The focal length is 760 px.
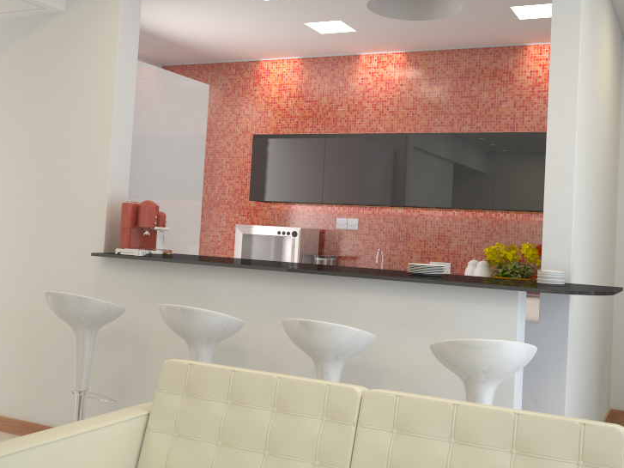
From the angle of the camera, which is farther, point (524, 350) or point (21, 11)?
point (21, 11)

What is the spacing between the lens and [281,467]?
2453 millimetres

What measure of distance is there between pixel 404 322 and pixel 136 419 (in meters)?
1.60

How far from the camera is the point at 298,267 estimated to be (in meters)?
4.20

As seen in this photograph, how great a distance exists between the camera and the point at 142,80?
17.2ft

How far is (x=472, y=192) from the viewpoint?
6501 millimetres

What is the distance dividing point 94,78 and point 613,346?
15.0ft

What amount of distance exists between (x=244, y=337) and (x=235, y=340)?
0.06 metres

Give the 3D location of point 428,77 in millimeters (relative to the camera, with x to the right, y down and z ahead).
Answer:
(1100, -1471, 7070)

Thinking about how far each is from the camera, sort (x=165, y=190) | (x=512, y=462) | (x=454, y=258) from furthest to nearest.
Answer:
(x=454, y=258) > (x=165, y=190) > (x=512, y=462)

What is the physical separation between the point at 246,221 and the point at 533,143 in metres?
3.09

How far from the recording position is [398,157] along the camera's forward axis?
682 centimetres

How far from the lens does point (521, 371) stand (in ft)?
12.2

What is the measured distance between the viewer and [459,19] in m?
6.04

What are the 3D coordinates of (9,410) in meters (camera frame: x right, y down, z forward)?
(-1.97, 1.15, 5.07)

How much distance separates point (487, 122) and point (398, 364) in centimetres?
358

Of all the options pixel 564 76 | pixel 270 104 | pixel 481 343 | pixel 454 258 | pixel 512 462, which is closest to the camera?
pixel 512 462

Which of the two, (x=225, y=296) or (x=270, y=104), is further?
(x=270, y=104)

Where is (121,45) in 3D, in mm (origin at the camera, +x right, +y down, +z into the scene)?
(-1202, -1187, 4776)

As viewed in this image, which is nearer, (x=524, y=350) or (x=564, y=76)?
(x=524, y=350)

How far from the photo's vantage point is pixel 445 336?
3.75 meters

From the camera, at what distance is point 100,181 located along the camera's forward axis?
4779mm

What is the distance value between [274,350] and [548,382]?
1494mm
